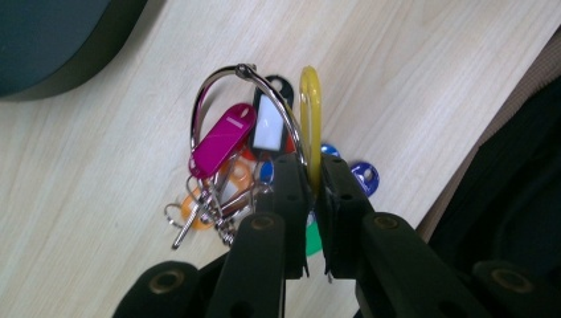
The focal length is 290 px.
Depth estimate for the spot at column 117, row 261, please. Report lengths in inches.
6.8in.
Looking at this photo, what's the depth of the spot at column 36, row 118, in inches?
6.0in.
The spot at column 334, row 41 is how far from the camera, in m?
0.158m.
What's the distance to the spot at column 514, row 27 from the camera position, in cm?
16.5cm.
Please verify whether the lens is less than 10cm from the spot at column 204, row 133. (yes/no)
No.
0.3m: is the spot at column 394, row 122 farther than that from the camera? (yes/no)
No.
